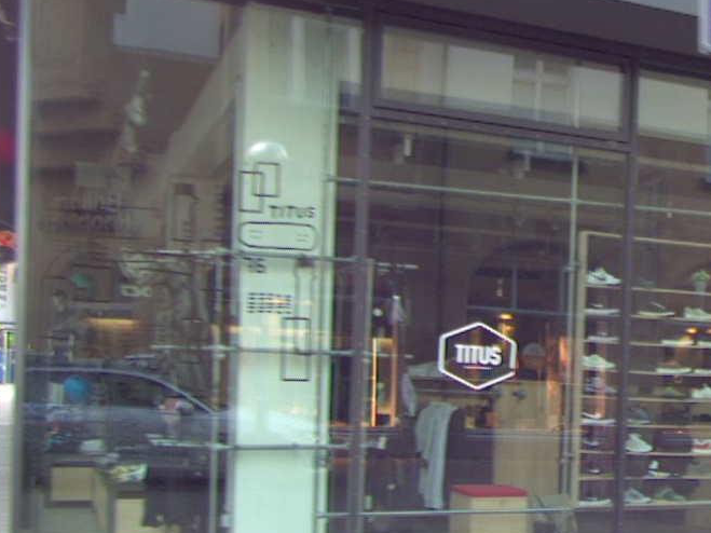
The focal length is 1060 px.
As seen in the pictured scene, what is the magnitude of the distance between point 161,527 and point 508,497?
8.46 feet

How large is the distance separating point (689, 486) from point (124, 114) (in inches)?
237

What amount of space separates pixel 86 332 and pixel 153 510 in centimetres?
119

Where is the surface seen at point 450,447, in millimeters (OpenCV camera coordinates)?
(813, 1482, 8990)

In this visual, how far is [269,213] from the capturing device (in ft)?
24.8

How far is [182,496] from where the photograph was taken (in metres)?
7.16

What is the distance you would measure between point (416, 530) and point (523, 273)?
38.0 feet

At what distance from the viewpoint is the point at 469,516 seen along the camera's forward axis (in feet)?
25.1

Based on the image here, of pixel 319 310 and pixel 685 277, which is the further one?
pixel 685 277

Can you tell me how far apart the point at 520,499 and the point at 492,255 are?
11884 millimetres

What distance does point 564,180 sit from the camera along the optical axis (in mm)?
13141

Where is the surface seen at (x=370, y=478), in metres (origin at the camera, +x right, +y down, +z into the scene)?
(0.12, 1.53, 7.98)

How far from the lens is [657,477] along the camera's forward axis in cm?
951

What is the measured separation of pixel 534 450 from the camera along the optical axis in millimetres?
8943

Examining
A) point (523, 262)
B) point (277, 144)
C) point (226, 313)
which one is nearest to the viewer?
point (226, 313)

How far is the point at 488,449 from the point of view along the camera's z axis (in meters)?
9.13

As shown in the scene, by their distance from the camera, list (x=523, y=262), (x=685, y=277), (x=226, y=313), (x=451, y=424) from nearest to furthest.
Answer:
1. (x=226, y=313)
2. (x=451, y=424)
3. (x=685, y=277)
4. (x=523, y=262)

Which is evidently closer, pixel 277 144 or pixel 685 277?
pixel 277 144

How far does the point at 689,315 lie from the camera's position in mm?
15911

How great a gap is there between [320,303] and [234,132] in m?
1.24

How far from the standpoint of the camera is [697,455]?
9605 millimetres

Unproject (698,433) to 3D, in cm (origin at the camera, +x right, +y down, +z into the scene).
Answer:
(327, 150, 972)

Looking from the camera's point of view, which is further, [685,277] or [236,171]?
[685,277]
